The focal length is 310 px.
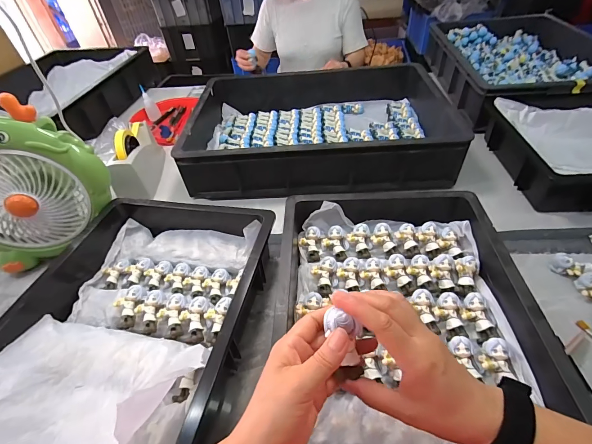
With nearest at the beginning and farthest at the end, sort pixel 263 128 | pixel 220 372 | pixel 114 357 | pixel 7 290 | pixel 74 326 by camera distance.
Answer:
pixel 220 372 → pixel 114 357 → pixel 74 326 → pixel 7 290 → pixel 263 128

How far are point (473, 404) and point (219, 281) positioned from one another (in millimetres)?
368

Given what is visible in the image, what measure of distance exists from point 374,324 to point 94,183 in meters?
0.510

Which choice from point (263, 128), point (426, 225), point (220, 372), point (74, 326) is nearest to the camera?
point (220, 372)

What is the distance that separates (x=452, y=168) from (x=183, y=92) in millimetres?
953

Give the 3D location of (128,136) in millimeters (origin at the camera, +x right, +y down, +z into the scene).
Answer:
(-373, -190, 692)

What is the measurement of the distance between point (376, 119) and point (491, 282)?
0.572m

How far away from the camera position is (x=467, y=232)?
0.485m

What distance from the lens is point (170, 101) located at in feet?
3.307

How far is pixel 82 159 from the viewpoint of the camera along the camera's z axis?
0.498 metres

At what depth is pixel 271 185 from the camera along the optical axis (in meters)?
0.652

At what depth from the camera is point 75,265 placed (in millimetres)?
532

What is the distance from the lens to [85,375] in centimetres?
37.6

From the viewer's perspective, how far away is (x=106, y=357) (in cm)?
38.7

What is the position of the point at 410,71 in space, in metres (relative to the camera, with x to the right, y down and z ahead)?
(0.304, -0.401, 0.826)

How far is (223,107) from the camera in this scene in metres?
0.918

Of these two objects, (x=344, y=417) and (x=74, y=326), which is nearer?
(x=344, y=417)

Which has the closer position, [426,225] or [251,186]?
[426,225]

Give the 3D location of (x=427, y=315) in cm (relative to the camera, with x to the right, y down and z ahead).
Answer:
(17.5, 12.5, 41.4)

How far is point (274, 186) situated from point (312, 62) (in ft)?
2.618

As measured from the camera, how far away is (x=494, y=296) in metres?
0.422

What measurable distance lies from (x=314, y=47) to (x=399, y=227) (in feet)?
3.095

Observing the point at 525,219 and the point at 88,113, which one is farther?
the point at 88,113
